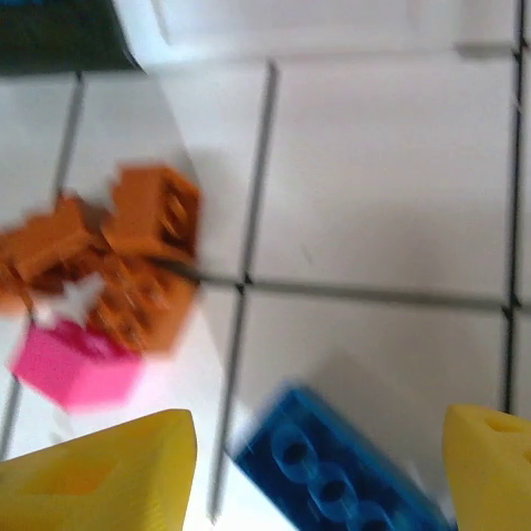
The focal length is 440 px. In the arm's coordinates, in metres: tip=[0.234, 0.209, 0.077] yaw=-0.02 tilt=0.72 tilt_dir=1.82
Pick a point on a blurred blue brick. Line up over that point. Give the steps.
Blurred blue brick: pixel (335, 470)
Where the gripper would land: (359, 406)
Gap right in the picture ≈ -0.006 m
Gap up in the picture ≈ -0.018 m
Picture right, in the arm's axes = (cos(yaw), sin(yaw)) = (cos(-0.02), sin(-0.02)) = (1.000, -0.020)
Picture up, in the arm's axes = (-sin(yaw), cos(yaw)) = (0.020, 1.000)
Move = gap right * picture right + gap up * picture up = -0.006 * (1.000, -0.020) + (-0.018) * (0.020, 1.000) = (-0.006, -0.018) m
Goal = tip + move = (0.234, 0.209) + (-0.006, -0.018) = (0.228, 0.191) m
Distance to move = sqrt((-0.006)^2 + (-0.018)^2) = 0.019 m
Lined up before moving (within 0.02 m)? 0.019 < 0.02, so yes
